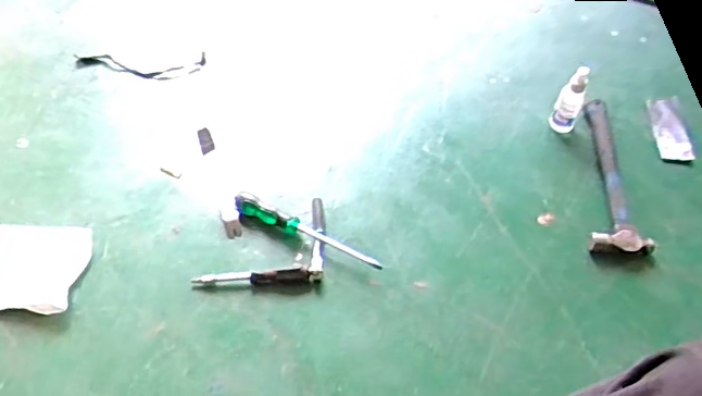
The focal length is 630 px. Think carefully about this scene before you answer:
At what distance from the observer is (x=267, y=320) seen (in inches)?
36.32

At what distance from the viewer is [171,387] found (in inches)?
33.80

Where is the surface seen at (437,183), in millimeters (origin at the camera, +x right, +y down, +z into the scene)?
(146, -25, 1072)

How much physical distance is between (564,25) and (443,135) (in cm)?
44.2

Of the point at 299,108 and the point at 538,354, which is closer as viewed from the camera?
the point at 538,354

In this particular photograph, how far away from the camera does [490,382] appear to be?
87.4 cm

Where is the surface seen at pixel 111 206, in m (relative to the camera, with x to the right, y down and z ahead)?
(-0.383, 0.013, 1.013)

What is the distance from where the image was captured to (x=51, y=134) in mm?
1090

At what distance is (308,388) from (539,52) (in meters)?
0.810

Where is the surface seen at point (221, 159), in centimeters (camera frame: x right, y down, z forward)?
(-22.2, -6.6, 108.4)

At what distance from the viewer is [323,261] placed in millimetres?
962

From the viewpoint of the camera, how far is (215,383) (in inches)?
33.81

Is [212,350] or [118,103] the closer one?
[212,350]

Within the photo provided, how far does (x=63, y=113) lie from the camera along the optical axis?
111.5 cm

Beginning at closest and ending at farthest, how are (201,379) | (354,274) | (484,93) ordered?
1. (201,379)
2. (354,274)
3. (484,93)

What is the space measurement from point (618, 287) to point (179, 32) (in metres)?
0.944

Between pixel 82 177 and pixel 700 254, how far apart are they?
1007 millimetres

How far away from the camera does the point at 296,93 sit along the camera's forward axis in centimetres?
122.4

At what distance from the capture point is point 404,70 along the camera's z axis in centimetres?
126.5

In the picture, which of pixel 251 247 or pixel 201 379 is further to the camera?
pixel 251 247

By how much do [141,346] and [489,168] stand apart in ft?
2.070

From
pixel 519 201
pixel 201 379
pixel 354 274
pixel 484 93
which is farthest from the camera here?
pixel 484 93

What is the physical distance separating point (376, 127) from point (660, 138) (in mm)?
520
